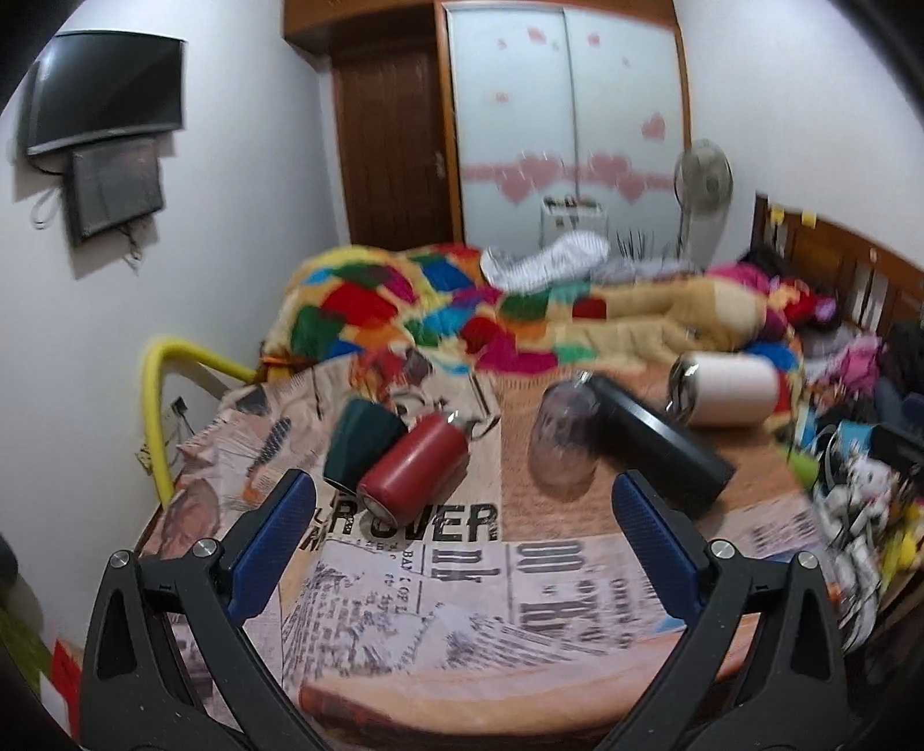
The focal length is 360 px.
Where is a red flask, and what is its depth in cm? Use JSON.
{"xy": [418, 465], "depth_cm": 31.5}
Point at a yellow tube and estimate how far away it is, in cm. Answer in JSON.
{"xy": [168, 348], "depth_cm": 92.6}
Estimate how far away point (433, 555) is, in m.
0.285
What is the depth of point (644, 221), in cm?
192.7
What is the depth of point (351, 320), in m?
0.715
